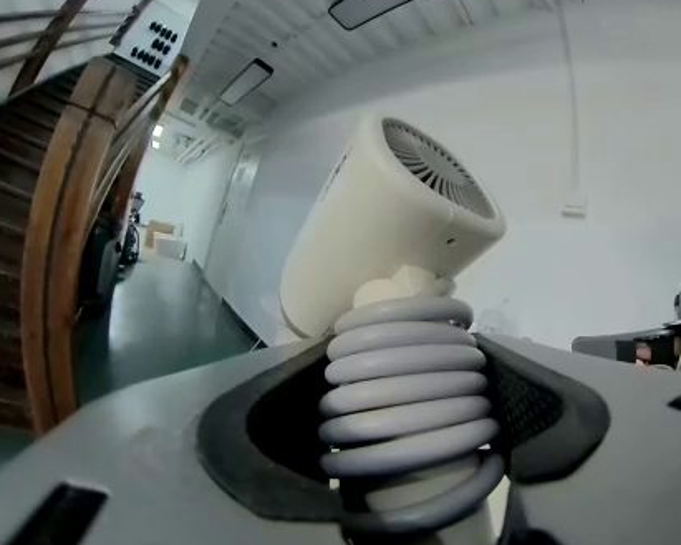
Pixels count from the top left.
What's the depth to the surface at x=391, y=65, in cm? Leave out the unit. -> 140.3
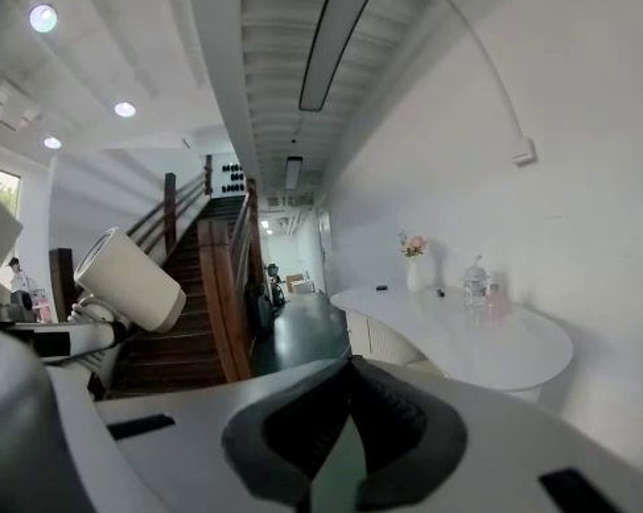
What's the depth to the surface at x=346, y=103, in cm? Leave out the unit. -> 180.7
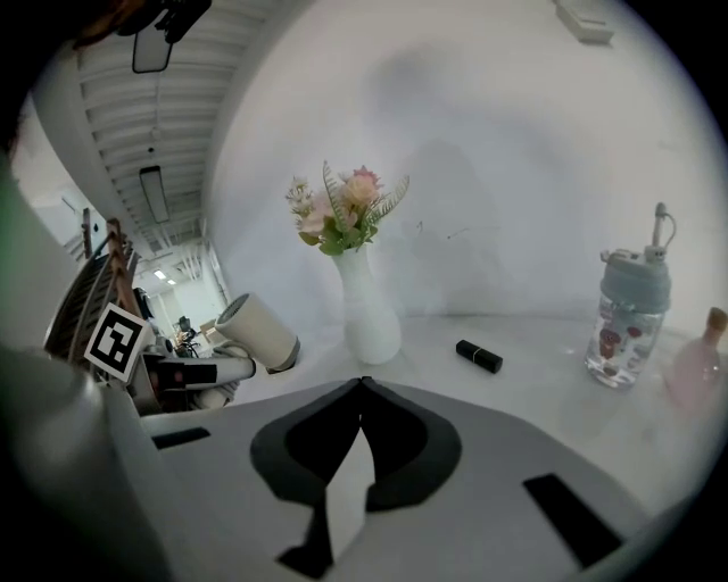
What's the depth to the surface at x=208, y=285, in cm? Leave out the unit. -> 304.1
